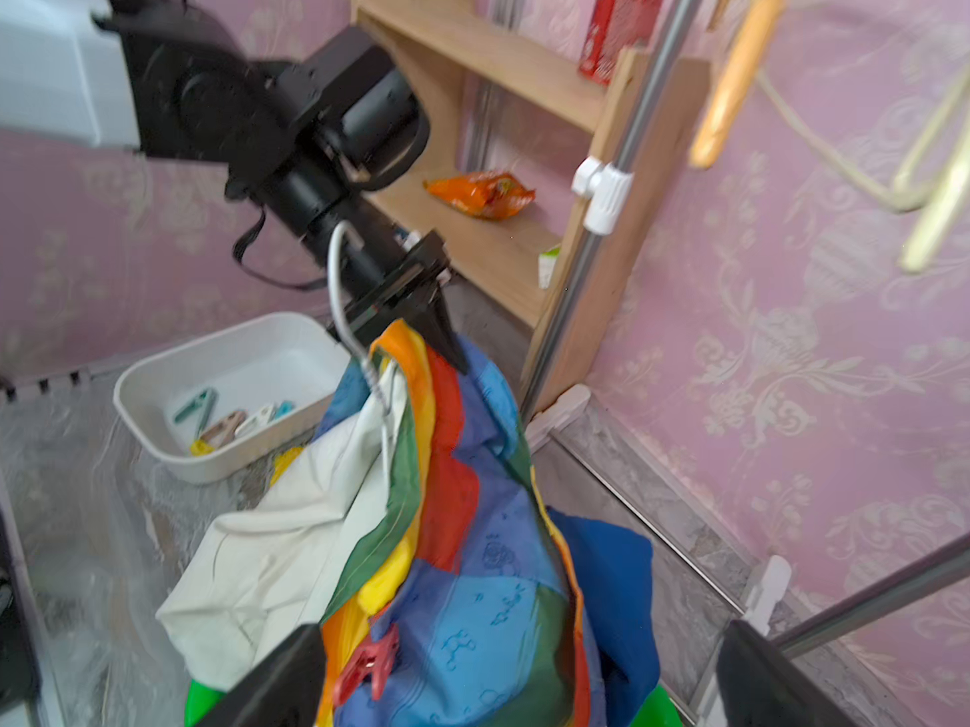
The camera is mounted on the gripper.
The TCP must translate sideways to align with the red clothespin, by 79 mm to the left.
